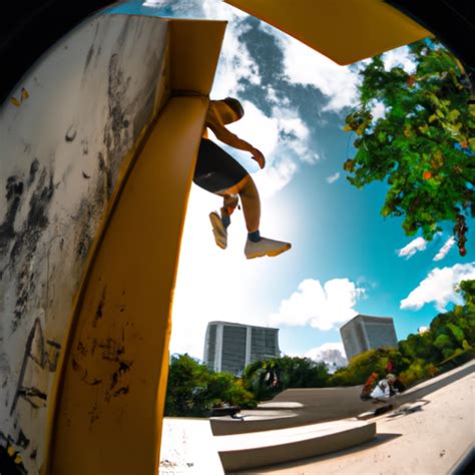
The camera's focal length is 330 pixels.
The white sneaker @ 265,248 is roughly 0.4ft across.
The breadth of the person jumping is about 1.3ft.
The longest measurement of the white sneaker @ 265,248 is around 1.0ft.
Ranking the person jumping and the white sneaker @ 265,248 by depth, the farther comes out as the white sneaker.
